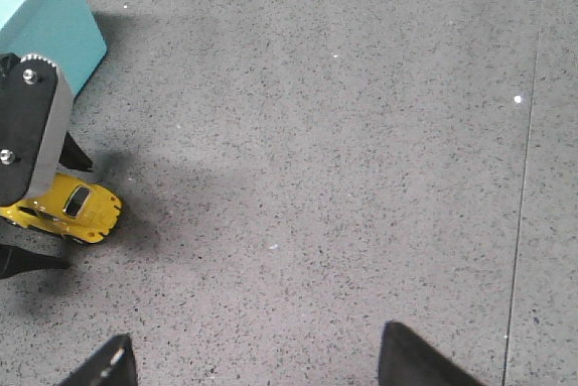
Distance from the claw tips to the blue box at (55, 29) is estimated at 16.4 inches.
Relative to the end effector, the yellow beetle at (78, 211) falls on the left.
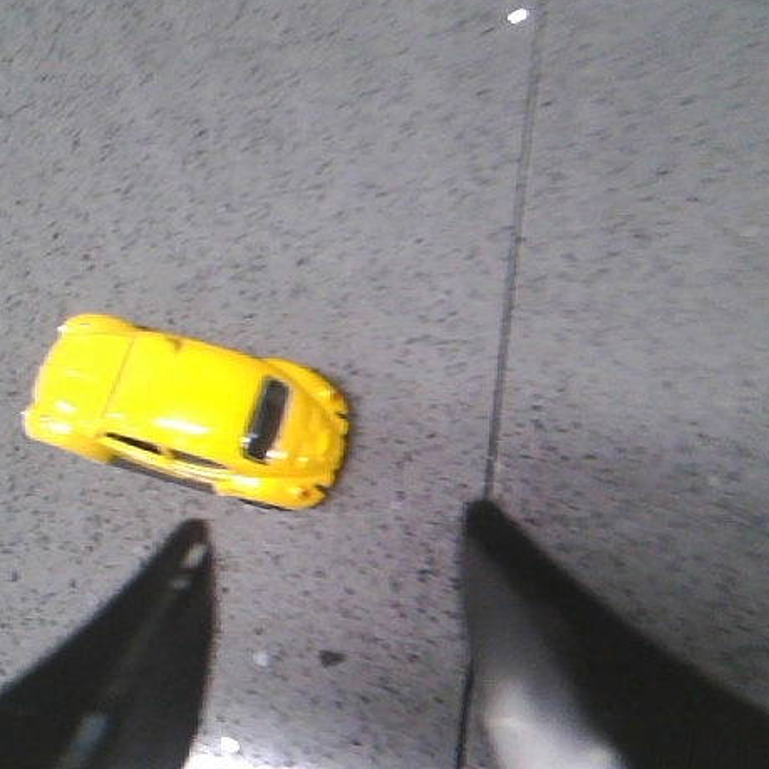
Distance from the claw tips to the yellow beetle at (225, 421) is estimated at 5.3 inches.
